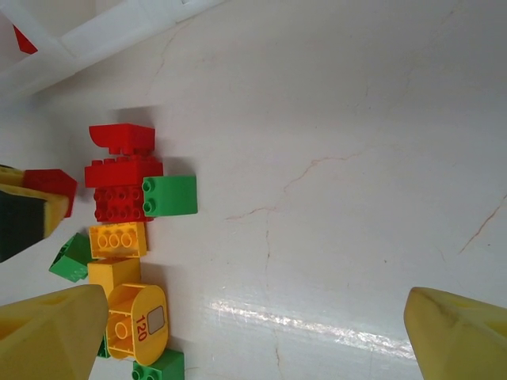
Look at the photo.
**To stop the green brick at (x=73, y=259) from being pushed sideways into the green lego at (x=169, y=194), which side of the green brick at (x=73, y=259) should a stopper go on, left or right, as the camera sees it?**
right

**In a mirror-image copy of this picture, where would the green lego at (x=169, y=194) be relative to the green brick at (x=73, y=259): left or right?**
left

**If paint floods the photo upward from the bottom, does the green lego at (x=169, y=194) stay clear of it longer than the green brick at (x=73, y=259)?**
yes

**Someone sharing the camera's viewpoint is told to glance toward the yellow brick at (x=112, y=272). With 12 o'clock straight ahead, should they glance nearer 3 o'clock or 9 o'clock?**
9 o'clock

